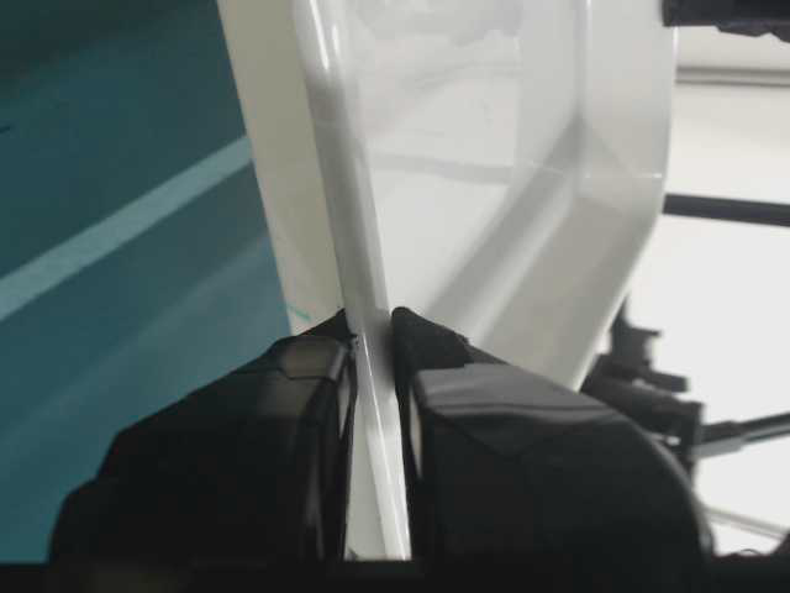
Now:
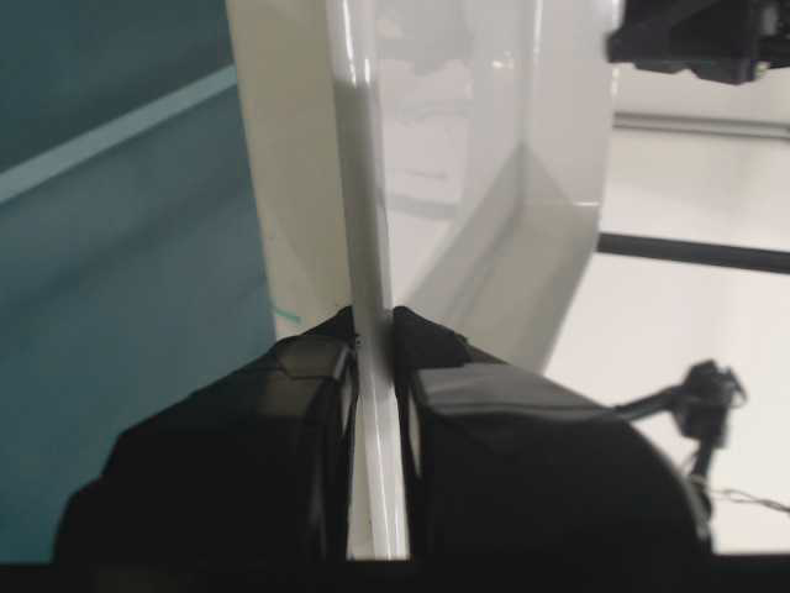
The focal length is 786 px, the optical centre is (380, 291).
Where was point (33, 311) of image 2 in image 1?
[244, 299]
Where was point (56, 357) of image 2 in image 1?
[263, 347]
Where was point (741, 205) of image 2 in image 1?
out of view
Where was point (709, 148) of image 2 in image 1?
out of view
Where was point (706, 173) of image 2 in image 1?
out of view
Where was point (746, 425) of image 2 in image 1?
out of view
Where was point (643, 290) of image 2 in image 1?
out of view
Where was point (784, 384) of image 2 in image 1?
out of view
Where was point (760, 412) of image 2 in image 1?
out of view
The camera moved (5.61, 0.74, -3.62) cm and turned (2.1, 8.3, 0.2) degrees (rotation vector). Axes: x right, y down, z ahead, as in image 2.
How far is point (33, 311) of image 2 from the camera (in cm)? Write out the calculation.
Same point in image 1: (244, 299)
Lens distortion: small
Without the rotation = (244, 299) rotated by (-2.1, -8.3, -0.2) degrees = (123, 329)
Shift in x = 123 − 33 = 90 px
Pixels from centre = 123 − 380 = -257 px
Depth = (focal length × move right − pixels from centre × move ahead) ÷ shift = (786 × 5.61 − (-257) × (-3.62)) ÷ 90 = (4409.46 − 930.34) ÷ 90 = 3479.12 ÷ 90 = 38.7 cm
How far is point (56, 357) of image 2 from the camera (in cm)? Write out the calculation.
Same point in image 1: (263, 347)
Lens distortion: small
Without the rotation = (263, 347) rotated by (-2.1, -8.3, -0.2) degrees = (143, 379)
Shift in x = 143 − 56 = 87 px
Pixels from centre = 143 − 380 = -237 px
Depth = (focal length × move right − pixels from centre × move ahead) ÷ shift = (786 × 5.61 − (-237) × (-3.62)) ÷ 87 = (4409.46 − 857.94) ÷ 87 = 3551.52 ÷ 87 = 40.8 cm
